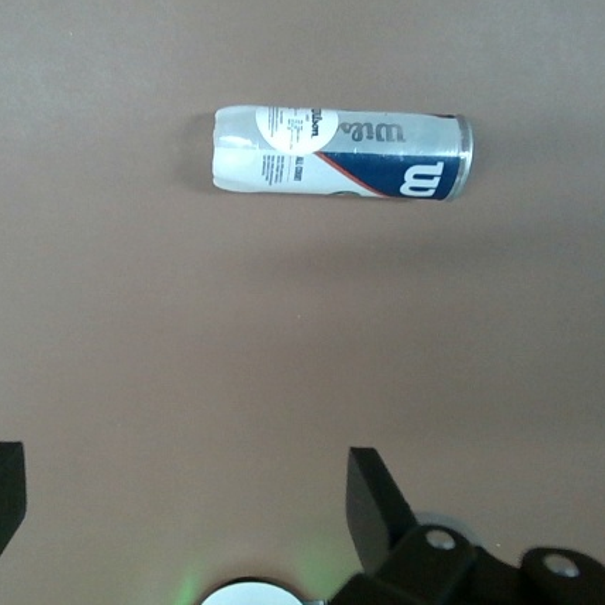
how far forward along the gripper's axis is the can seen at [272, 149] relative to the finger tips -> 30.3 cm
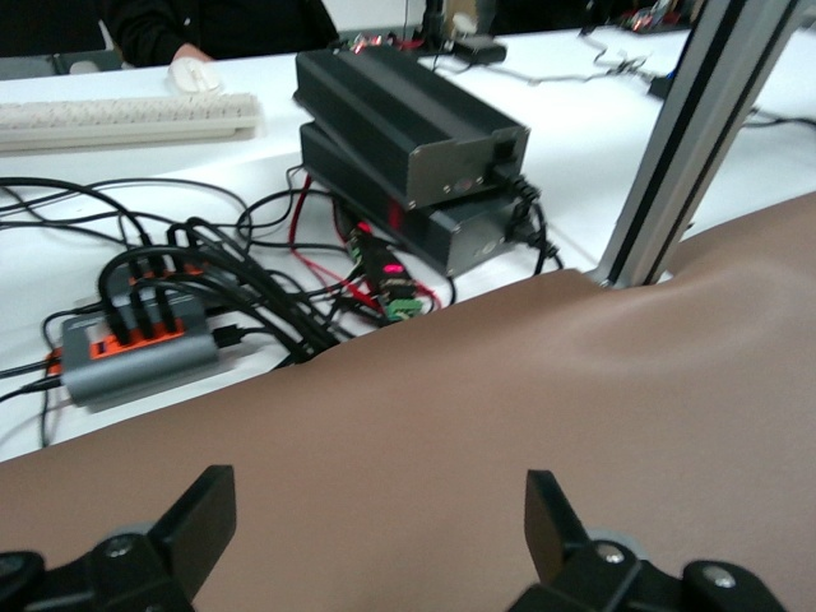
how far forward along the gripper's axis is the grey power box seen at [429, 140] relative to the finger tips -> 24.3 cm
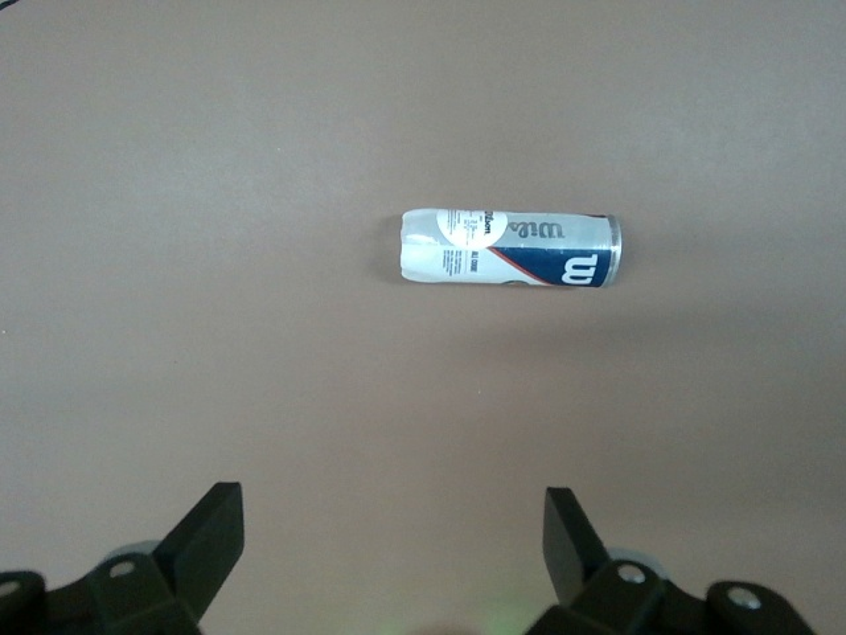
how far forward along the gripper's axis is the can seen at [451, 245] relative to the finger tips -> 34.4 cm
